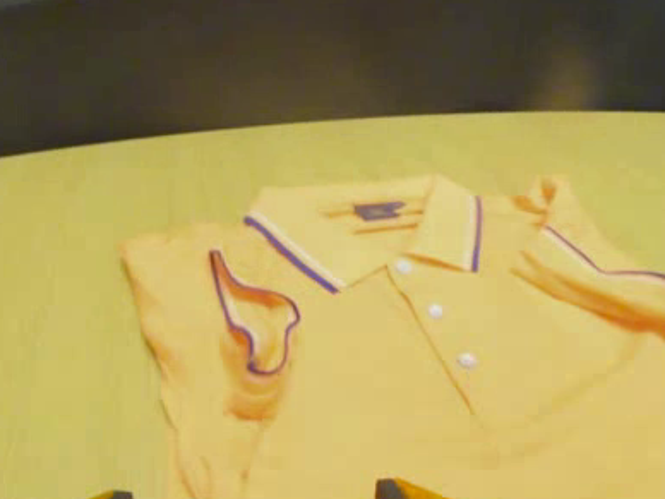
Checking: how far is the point at x=492, y=168 from the point at x=403, y=62?
A: 0.20 m
B: 0.10 m
C: 0.05 m
D: 0.42 m
A
Estimate the real-world distance between the point at x=629, y=381 and the point at x=497, y=38.
A: 0.35 m
B: 0.25 m
C: 0.51 m
C
What's the camera-distance offset of the point at x=497, y=38 beyond the point at x=388, y=444?
A: 0.36 m
B: 0.23 m
A
Next: the point at x=101, y=316 or the point at x=328, y=175, which is closer to the camera?
A: the point at x=101, y=316
B: the point at x=328, y=175
A
